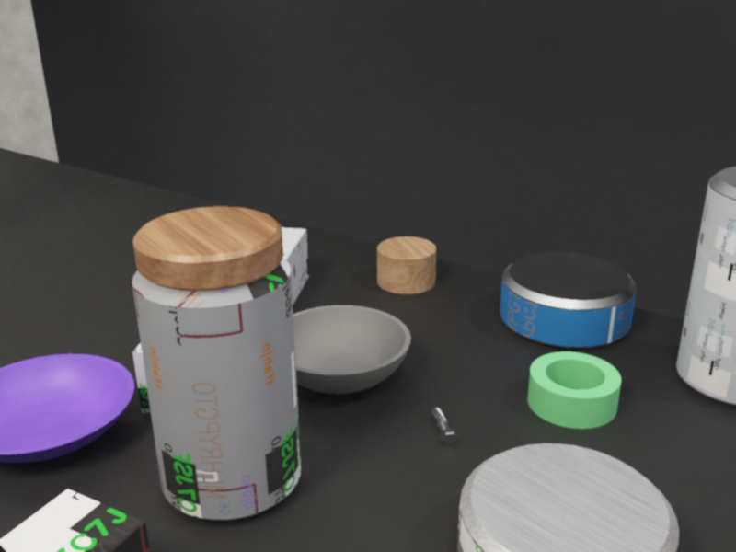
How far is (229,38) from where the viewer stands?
1.077 m

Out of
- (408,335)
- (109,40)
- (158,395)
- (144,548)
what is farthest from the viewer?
(109,40)

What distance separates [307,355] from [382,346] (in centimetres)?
4.6

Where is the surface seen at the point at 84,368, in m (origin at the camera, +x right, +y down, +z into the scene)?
(-0.162, 0.053, 0.451)

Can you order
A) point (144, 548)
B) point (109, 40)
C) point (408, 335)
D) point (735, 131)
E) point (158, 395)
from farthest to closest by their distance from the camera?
point (109, 40) → point (735, 131) → point (408, 335) → point (158, 395) → point (144, 548)

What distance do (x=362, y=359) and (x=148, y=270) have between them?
195 millimetres

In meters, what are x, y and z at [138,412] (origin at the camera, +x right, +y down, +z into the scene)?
(-0.127, 0.076, 0.437)

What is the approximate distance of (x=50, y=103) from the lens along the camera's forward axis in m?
1.365

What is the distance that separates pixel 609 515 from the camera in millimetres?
308

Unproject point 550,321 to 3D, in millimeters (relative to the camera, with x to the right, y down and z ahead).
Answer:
(113, 28, 488)

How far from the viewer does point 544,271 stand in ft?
1.709

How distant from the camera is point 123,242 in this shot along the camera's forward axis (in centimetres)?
66.9

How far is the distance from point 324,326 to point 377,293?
0.089 m

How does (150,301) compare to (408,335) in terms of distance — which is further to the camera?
(408,335)

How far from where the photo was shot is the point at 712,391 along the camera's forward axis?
17.21 inches

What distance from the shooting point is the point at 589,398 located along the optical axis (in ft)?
1.354

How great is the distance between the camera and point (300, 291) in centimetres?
57.6

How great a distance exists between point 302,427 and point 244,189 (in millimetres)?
780

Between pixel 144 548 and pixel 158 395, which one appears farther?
pixel 158 395

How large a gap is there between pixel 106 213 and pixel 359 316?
348 millimetres

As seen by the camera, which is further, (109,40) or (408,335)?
(109,40)

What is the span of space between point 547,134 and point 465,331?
410 mm

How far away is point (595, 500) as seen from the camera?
316 mm
